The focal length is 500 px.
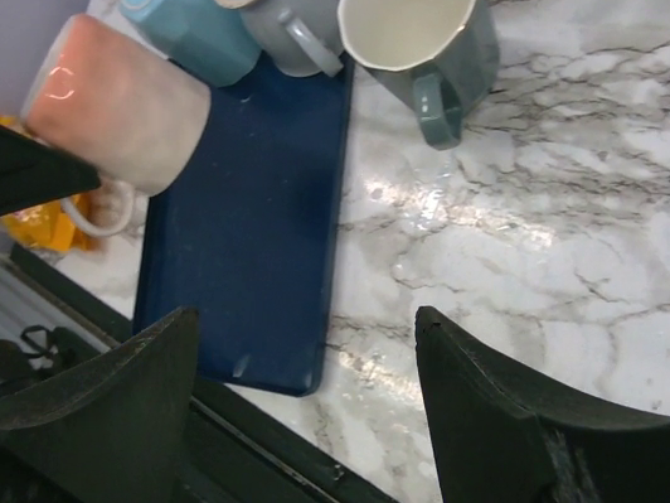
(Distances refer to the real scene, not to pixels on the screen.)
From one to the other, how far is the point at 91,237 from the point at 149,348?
1.654 ft

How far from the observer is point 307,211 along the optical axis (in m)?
0.420

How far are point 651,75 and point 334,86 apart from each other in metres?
0.231

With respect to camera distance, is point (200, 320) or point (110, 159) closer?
point (110, 159)

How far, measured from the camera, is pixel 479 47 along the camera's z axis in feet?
0.938

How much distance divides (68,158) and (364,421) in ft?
0.899

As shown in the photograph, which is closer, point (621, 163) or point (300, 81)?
point (621, 163)

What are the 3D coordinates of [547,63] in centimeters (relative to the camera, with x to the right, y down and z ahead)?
(14.7, -13.0, 34.4)

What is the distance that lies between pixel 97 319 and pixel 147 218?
14.0 cm

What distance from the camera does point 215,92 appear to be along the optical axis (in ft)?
1.598

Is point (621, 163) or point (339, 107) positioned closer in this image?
point (621, 163)

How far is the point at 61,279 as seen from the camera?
1.889ft

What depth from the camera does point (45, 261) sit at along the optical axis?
1.948 feet

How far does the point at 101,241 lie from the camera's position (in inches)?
21.40

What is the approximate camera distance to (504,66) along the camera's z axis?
1.176ft

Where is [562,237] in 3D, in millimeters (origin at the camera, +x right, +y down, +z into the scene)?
(150, -9, 327)

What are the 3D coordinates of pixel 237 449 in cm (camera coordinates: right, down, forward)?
(-8.6, 17.3, 42.9)

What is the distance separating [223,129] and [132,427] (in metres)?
0.416

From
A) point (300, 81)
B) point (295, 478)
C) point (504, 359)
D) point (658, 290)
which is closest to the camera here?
point (504, 359)

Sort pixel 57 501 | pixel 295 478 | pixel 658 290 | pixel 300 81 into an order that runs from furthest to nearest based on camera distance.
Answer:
pixel 300 81 > pixel 295 478 > pixel 658 290 > pixel 57 501

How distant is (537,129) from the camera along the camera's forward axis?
343 mm

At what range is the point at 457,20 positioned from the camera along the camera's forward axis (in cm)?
27.5

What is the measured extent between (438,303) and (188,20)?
296 mm
